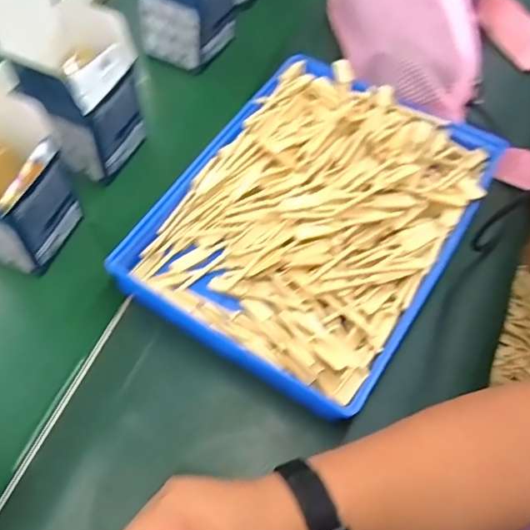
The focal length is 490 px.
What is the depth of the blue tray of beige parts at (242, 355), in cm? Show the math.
Endpoints: (471, 127), (303, 407)
Real size ≈ 29.6 cm
Size in the image = √((471 − 303)² + (407 − 127)²) = 327 px
Depth = focal length × real size / size in the image = 490 × 29.6 / 327 = 44.4 cm
